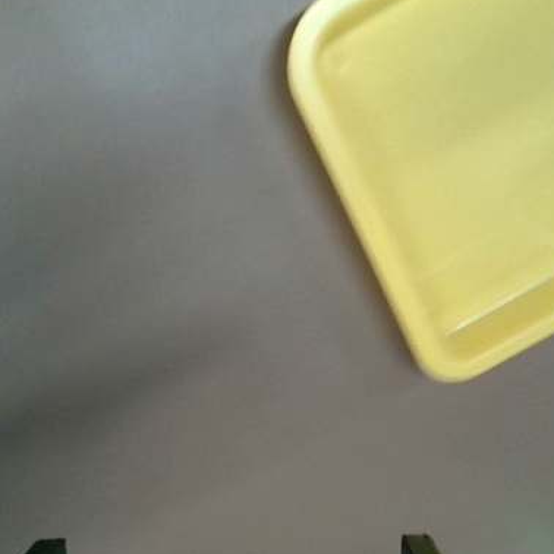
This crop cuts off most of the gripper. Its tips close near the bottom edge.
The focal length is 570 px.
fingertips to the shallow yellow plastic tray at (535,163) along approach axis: 23cm.
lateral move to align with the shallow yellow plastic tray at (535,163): 19cm to the right.
